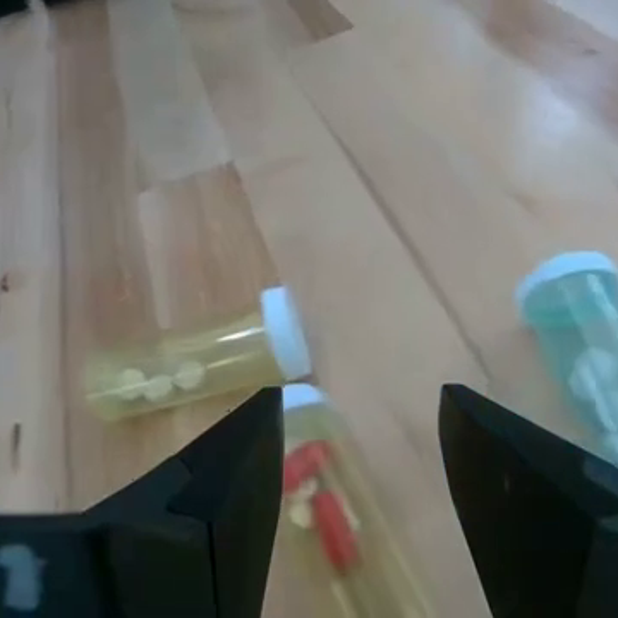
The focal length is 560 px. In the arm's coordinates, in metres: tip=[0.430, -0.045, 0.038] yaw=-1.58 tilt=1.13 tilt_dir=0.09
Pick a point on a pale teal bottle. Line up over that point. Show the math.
Pale teal bottle: pixel (617, 381)
Going straight down, the gripper lands at: (391, 499)
Error right in the image: about 0.056 m
Error up in the image: about 0.017 m
Image right, in the arm's axes = (cos(yaw), sin(yaw)) = (cos(-1.58), sin(-1.58)) = (-0.009, -1.000)
Image up, in the arm's axes = (-sin(yaw), cos(yaw)) = (1.000, -0.009)
Move = error right * image right + error up * image up = 0.056 * (-0.009, -1.000) + 0.017 * (1.000, -0.009) = (0.016, -0.056) m
New position = tip + move = (0.430, -0.045) + (0.016, -0.056) = (0.446, -0.101) m
Distance to move = sqrt(0.016^2 + (-0.056)^2) = 0.058 m
Lined up before the move (within 0.02 m)? 0.058 >= 0.02, so no
